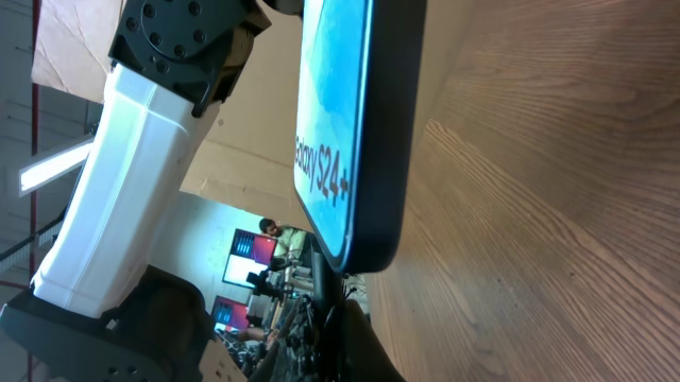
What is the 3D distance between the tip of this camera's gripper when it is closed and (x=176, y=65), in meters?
0.178

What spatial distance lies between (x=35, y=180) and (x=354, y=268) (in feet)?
12.400

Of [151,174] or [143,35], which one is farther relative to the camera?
[151,174]

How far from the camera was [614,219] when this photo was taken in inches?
10.92

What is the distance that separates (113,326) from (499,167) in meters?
0.451

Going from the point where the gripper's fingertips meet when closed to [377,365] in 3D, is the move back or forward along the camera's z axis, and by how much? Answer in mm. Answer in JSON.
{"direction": "back", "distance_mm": 36}

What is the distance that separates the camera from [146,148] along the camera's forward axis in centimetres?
21.9

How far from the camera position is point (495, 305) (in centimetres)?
37.8

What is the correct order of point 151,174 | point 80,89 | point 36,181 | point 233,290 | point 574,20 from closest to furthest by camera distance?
point 151,174
point 574,20
point 80,89
point 36,181
point 233,290

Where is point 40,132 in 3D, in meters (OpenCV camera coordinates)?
(-2.954, -0.572, 3.405)

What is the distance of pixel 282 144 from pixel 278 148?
0.040 ft

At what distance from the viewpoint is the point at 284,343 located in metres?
0.067

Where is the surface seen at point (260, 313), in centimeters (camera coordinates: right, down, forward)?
(-78.7, 128.9, 356.5)

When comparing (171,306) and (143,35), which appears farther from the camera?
(171,306)

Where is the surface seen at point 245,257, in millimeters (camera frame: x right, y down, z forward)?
(-1121, 840, 4251)

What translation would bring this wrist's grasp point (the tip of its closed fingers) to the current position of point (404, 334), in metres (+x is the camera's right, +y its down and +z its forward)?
(0.109, 0.201, 0.461)

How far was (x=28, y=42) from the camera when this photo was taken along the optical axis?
302.9 centimetres

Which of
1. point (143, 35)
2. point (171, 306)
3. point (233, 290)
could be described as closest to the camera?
point (143, 35)

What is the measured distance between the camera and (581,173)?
1.058 feet

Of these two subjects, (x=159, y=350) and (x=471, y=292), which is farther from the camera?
(x=471, y=292)

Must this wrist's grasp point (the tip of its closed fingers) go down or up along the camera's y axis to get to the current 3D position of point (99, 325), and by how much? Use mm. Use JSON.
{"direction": "down", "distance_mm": 66}

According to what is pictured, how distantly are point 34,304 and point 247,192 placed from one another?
0.676m

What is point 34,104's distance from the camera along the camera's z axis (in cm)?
324.8

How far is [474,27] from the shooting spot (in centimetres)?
67.7

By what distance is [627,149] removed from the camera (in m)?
0.286

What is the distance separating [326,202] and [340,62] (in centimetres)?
2.5

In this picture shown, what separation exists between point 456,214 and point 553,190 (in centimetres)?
17.6
